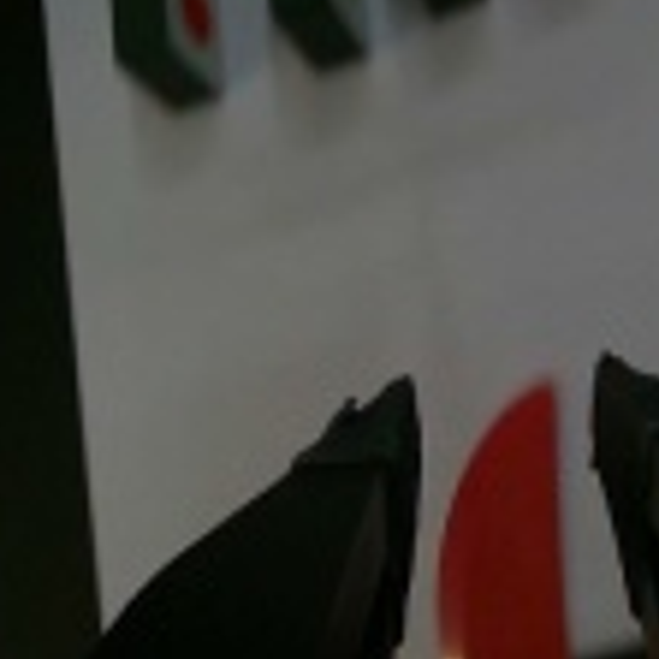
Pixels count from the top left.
Q1. how much further back is point <74, 2> compared to point <566, 382>
A1. 85 millimetres

Q2. how much further back is point <103, 246> compared to point <483, 181>
A2. 46 millimetres

Q3. Where along the depth axis is point <74, 246>, counting from the camera?
A3. 349 millimetres

